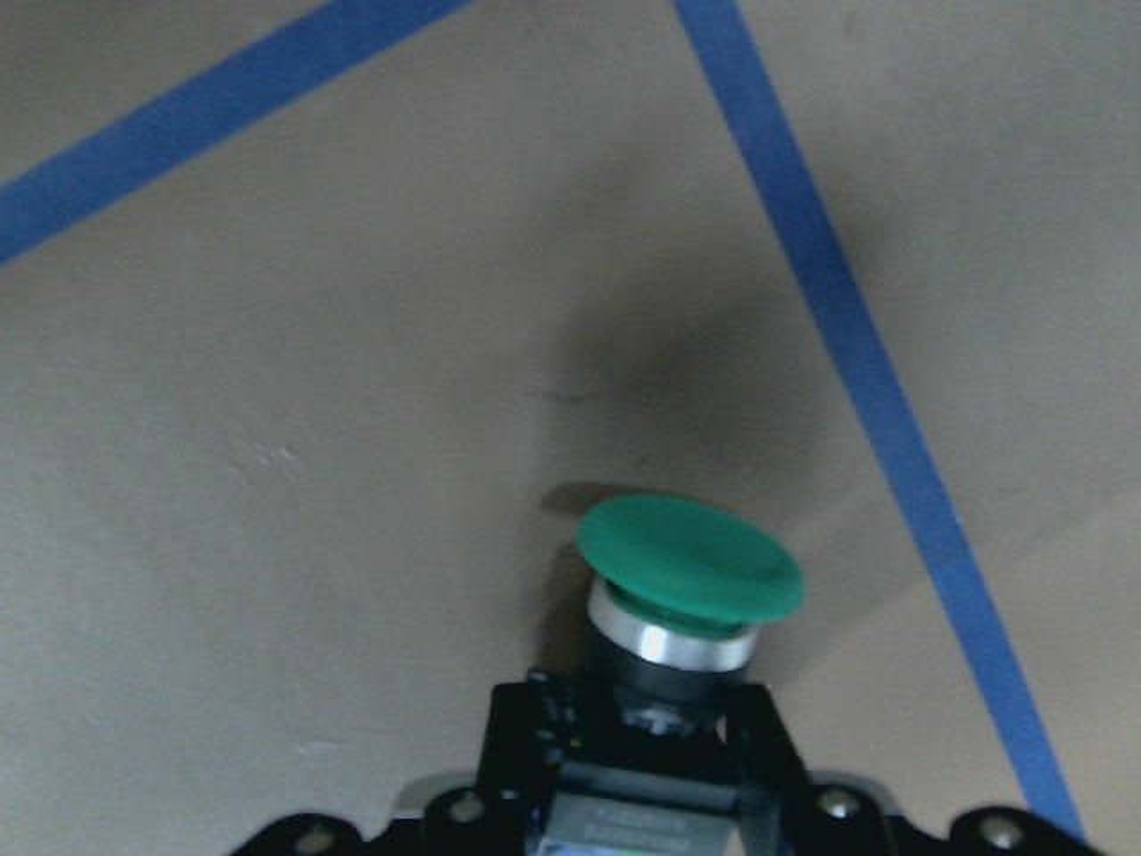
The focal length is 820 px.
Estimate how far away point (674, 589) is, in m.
0.136
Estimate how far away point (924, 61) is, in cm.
14.6
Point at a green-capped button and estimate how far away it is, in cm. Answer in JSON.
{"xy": [683, 560], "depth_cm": 13.9}
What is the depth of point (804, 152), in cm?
14.6
